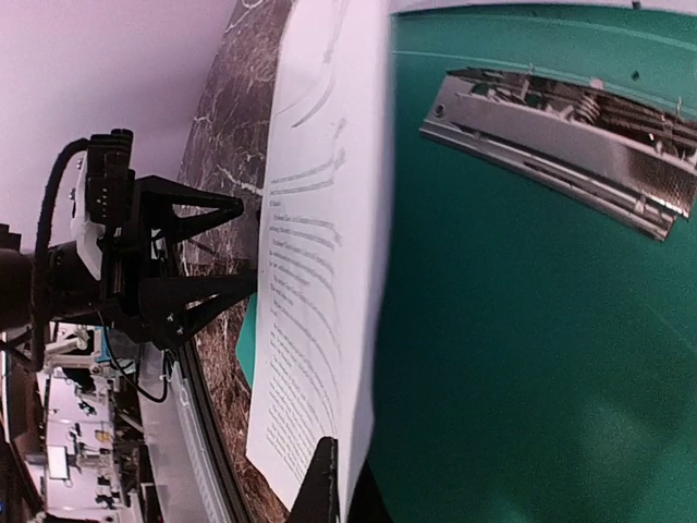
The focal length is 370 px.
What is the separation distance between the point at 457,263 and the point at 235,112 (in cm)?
33.7

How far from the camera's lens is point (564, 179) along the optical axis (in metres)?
0.092

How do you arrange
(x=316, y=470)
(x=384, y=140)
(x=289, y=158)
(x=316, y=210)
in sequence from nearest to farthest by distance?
1. (x=316, y=470)
2. (x=384, y=140)
3. (x=316, y=210)
4. (x=289, y=158)

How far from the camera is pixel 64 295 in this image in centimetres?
21.4

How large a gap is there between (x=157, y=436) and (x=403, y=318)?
66.4 centimetres

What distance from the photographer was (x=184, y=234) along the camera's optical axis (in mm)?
289

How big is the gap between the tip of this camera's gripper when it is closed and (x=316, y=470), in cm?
2.1

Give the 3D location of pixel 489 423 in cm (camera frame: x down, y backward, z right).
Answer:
(5.1, -10.4, 4.7)

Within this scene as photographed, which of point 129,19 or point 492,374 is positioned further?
point 129,19

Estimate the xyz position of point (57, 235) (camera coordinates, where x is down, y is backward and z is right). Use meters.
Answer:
(-0.051, -0.575, -0.541)

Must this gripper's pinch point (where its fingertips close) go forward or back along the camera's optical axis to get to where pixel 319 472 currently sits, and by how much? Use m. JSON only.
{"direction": "back", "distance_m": 0.020}

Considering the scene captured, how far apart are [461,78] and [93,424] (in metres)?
4.046

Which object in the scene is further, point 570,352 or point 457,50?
point 457,50

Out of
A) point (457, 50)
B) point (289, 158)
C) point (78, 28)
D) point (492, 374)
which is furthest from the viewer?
point (78, 28)

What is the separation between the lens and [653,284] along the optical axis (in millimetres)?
69

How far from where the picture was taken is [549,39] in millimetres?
96

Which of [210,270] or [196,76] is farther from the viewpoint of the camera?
[196,76]

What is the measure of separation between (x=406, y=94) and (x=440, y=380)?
0.389ft

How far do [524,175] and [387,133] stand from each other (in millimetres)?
73

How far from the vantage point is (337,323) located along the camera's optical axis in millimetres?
175

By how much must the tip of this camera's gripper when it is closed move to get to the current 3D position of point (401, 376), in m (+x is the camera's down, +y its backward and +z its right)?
(-0.008, -0.043, 0.024)

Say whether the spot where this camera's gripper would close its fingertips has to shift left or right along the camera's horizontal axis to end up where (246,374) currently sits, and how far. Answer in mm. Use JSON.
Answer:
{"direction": "left", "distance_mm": 69}

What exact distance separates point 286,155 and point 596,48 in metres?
0.199

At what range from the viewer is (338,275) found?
17.9cm

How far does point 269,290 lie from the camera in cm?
24.5

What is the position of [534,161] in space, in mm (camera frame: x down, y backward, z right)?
(-31, -101, 60)

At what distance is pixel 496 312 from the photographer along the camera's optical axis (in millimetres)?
108
